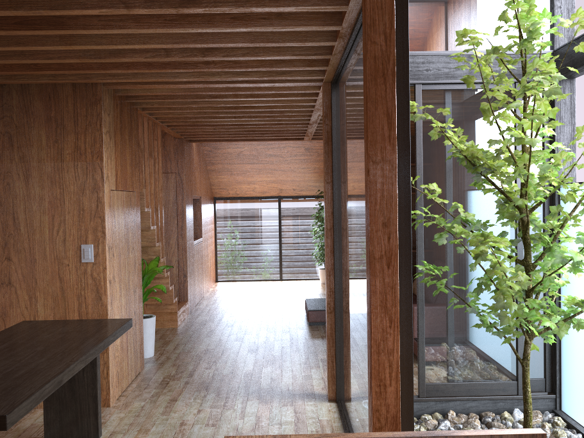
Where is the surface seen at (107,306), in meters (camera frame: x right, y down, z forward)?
(-1.32, 0.62, 4.06)

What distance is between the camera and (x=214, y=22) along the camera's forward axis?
2.74m

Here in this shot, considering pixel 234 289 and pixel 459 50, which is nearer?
pixel 459 50

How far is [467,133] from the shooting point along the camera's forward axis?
4101 mm

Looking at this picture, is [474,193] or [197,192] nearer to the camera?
[474,193]

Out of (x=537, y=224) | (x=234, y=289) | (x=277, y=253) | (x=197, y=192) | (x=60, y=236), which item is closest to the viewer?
(x=537, y=224)

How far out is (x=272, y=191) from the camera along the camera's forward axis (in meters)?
10.3

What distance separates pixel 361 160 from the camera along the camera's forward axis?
2.74 metres

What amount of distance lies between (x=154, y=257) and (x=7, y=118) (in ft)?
7.23

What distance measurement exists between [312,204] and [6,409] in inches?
337

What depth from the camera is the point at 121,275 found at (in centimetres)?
440

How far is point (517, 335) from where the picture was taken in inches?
123

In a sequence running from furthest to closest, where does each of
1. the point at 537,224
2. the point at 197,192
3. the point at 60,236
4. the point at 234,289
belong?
the point at 234,289 > the point at 197,192 > the point at 60,236 > the point at 537,224

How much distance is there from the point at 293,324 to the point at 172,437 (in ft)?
10.8

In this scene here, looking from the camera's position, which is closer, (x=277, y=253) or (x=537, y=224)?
(x=537, y=224)

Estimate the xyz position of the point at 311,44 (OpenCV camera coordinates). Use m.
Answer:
(0.10, -0.94, 3.06)

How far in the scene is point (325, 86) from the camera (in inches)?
160

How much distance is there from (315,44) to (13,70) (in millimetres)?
1933

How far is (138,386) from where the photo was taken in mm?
4534

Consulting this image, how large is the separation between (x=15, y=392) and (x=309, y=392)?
249 cm

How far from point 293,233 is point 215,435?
700 centimetres

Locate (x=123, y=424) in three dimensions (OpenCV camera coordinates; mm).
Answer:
(-1114, 1355, 3759)

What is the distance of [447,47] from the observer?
408 cm
